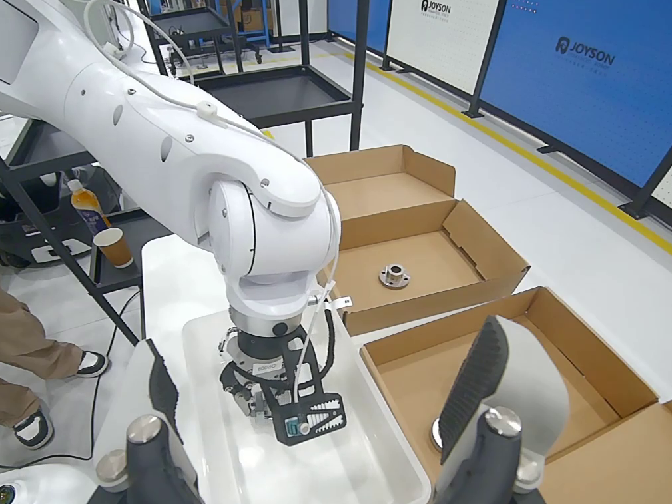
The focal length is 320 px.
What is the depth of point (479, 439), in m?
0.072
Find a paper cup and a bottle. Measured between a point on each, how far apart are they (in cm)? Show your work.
Paper cup: at (110, 242), depth ≈ 86.2 cm
Bottle: at (84, 200), depth ≈ 87.5 cm
Difference in the image plane ≈ 14.7 cm
Depth difference = 87.5 - 86.2 = 1.3 cm
Straight-line distance = √(difference in the image plane² + depth difference²) = √(14.7² + 1.3²) = 14.8 cm
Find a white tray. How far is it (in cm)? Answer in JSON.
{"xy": [336, 481], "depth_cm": 37.5}
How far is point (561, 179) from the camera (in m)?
1.898
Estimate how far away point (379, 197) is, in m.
0.724
